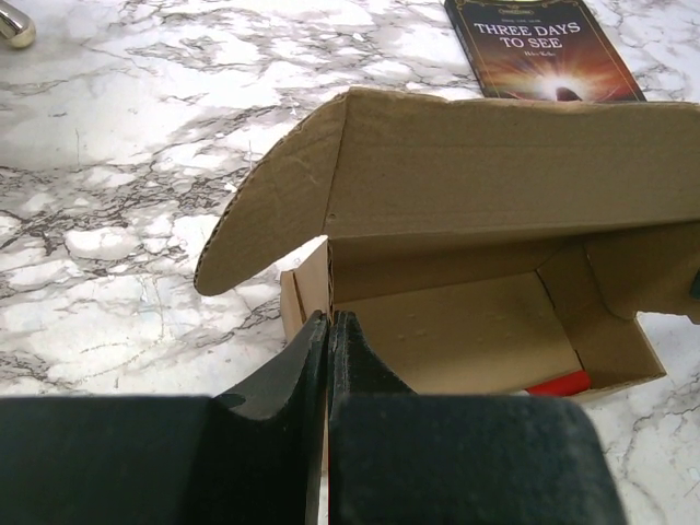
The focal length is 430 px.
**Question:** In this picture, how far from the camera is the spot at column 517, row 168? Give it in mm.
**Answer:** approximately 135 millimeters

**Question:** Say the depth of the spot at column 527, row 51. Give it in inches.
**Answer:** approximately 15.9 inches

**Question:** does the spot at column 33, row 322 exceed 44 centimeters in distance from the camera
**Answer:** no

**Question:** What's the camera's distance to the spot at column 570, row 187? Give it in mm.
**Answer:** approximately 150 millimeters

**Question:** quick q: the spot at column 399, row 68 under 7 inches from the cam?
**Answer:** no

